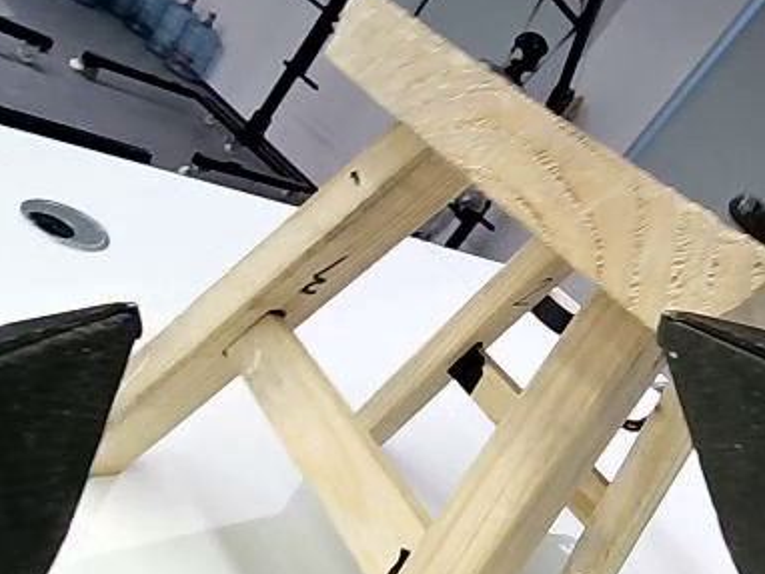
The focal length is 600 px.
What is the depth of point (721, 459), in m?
0.08
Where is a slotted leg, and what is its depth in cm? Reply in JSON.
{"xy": [479, 545], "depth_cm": 16.8}
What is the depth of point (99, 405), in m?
0.09
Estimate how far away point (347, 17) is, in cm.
21.7
